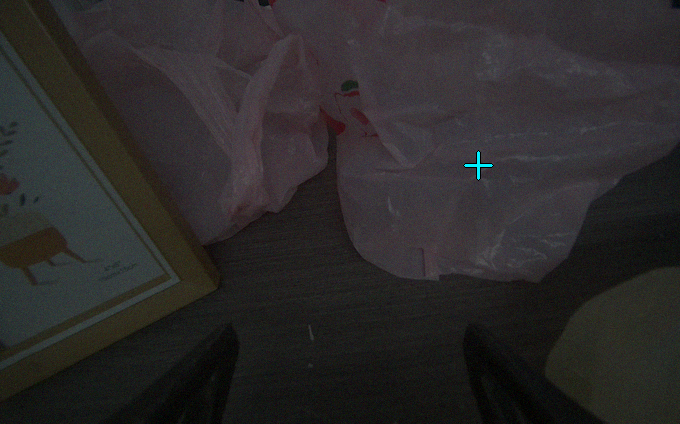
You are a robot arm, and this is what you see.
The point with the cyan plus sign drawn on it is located 4.4 in from the end effector's fingertips.
